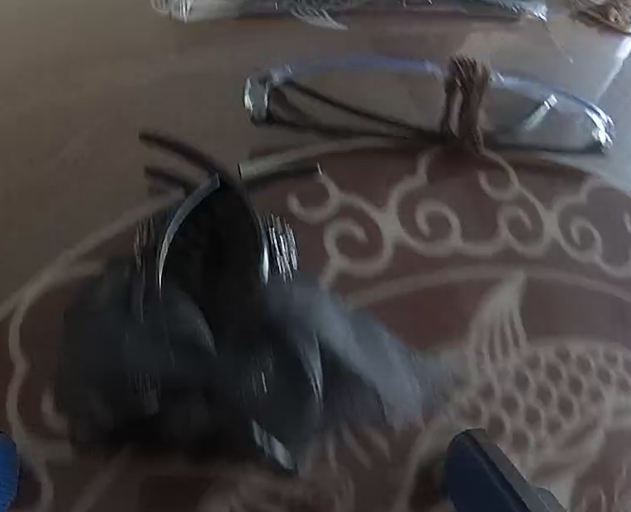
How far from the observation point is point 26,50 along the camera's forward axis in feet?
0.550

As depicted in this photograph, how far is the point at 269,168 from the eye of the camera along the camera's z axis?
150 mm

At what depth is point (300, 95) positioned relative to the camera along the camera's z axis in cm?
16.8

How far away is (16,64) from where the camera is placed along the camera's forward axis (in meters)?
0.163

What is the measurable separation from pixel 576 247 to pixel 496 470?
0.093m

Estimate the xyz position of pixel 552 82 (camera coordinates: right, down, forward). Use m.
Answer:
(0.107, -0.076, 0.199)

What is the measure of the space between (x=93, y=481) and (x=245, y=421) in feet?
0.146

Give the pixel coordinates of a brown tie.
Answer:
(472, 100)

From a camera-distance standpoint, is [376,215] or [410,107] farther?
[410,107]

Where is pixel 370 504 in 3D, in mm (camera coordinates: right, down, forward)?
(14, 56, 107)

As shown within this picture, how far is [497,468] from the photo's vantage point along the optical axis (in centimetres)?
9.1

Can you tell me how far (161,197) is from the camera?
0.458ft

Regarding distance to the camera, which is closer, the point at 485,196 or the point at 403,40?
the point at 485,196

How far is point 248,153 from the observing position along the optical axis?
0.152m

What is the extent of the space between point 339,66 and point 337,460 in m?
0.135

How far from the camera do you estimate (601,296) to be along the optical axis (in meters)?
0.147

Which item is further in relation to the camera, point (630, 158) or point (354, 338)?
point (630, 158)

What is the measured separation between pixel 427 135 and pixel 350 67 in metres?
0.041
